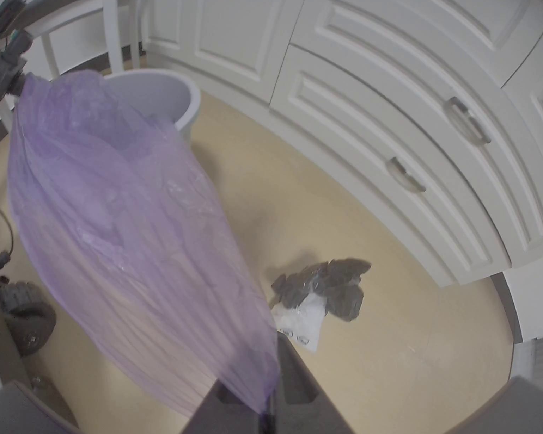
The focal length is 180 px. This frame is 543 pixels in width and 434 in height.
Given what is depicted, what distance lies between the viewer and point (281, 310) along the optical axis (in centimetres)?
26.2

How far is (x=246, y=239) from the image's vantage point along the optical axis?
0.356m

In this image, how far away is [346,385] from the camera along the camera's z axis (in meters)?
0.257

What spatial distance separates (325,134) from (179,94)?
1.186 feet

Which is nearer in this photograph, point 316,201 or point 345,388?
point 345,388

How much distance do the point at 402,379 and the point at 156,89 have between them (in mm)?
762

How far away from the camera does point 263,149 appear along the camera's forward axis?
50.7 cm

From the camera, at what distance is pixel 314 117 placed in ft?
1.434

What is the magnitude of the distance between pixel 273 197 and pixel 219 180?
132 mm

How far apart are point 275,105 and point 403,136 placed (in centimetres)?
33.6

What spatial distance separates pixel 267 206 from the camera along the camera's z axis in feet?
1.346

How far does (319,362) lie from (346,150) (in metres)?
0.481

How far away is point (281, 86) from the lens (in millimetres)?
431

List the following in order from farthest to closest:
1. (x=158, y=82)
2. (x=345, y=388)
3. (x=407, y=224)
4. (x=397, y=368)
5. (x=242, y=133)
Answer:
1. (x=242, y=133)
2. (x=407, y=224)
3. (x=397, y=368)
4. (x=345, y=388)
5. (x=158, y=82)

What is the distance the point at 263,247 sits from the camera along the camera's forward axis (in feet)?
1.174

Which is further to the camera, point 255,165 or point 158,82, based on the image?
point 255,165

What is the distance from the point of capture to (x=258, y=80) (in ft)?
1.492

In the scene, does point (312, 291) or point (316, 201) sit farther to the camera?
point (316, 201)

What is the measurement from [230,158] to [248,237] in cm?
22.5

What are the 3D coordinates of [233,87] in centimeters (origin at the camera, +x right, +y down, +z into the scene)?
(-11.7, -42.3, 52.1)

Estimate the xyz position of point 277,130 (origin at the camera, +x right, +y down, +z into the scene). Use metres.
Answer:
(0.021, -0.268, 0.542)

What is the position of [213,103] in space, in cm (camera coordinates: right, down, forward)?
(-19.7, -40.3, 57.3)

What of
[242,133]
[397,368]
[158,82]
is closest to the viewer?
[158,82]
